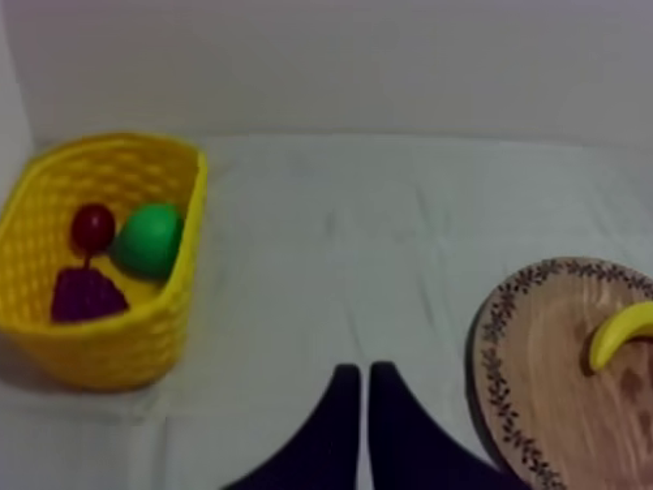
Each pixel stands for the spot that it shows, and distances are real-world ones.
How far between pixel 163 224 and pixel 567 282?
1.327 ft

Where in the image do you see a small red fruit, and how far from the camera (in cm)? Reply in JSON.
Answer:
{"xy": [93, 226], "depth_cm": 46.1}

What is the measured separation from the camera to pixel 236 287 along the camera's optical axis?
48.2cm

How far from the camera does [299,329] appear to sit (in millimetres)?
449

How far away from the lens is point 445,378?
41.0 cm

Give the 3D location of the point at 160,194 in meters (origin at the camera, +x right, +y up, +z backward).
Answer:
(-0.166, 0.050, -0.484)

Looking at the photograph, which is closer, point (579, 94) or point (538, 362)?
point (538, 362)

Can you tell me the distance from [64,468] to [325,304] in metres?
0.280

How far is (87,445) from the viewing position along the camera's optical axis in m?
0.361

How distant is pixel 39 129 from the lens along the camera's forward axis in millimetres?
617

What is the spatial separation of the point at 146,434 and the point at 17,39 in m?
0.513

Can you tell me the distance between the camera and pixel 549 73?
60.3cm

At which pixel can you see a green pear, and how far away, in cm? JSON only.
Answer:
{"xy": [150, 239], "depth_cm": 43.7}

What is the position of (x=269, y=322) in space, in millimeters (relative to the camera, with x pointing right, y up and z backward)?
(-52, -70, -454)

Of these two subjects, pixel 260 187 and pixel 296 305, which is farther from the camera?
pixel 260 187

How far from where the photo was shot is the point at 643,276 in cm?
49.1

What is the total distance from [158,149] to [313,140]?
0.806 feet

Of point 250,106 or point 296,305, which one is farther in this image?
point 250,106

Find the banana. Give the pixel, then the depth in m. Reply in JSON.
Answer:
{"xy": [640, 331], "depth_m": 0.426}

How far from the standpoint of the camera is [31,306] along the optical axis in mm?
401
